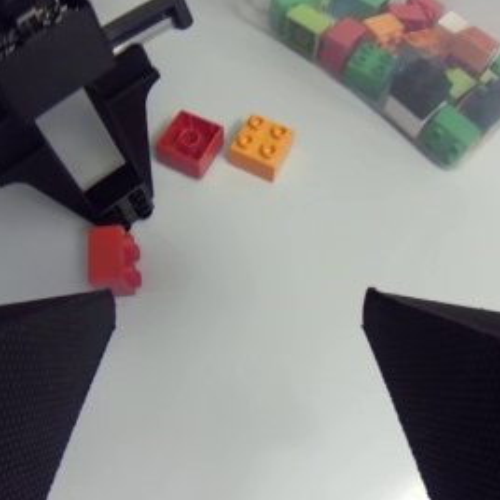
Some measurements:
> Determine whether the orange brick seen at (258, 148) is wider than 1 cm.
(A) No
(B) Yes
(B) Yes
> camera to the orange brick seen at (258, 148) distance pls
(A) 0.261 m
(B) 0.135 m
(A) 0.261 m
